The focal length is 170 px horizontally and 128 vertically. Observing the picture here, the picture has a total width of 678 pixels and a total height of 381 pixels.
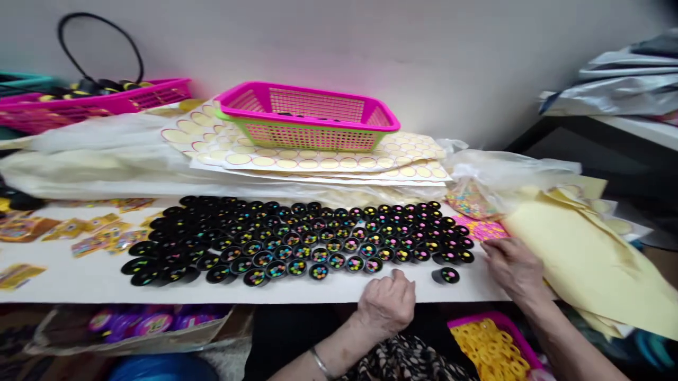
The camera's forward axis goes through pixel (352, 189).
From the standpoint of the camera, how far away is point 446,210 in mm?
443

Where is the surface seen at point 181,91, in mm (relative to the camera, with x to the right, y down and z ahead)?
(-431, -329, 426)

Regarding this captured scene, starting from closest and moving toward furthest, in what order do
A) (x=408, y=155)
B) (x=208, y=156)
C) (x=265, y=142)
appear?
(x=208, y=156) < (x=265, y=142) < (x=408, y=155)

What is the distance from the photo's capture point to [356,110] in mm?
497

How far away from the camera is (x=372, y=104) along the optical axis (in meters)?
0.467

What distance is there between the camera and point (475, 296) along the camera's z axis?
0.967 ft

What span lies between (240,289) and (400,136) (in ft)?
1.904

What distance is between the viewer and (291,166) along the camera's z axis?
34.8 cm

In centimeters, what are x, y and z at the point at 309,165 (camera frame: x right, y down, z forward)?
(-8.9, -6.6, 36.1)

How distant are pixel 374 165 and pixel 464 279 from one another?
0.347 meters

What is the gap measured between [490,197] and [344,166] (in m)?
0.350

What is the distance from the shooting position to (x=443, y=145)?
1.734ft

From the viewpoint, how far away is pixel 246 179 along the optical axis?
334 mm

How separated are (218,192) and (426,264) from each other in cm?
46.2

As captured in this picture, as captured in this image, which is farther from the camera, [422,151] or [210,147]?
[422,151]

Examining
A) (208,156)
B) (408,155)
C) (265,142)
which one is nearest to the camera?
(208,156)

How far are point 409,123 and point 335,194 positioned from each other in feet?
1.670

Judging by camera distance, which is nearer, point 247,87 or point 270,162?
point 270,162

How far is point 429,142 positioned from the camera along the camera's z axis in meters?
0.491

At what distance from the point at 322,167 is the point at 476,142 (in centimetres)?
57.3

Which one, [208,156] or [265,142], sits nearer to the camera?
[208,156]

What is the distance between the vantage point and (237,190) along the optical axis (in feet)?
1.141

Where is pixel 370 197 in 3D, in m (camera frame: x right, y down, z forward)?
(0.045, 0.029, 0.408)
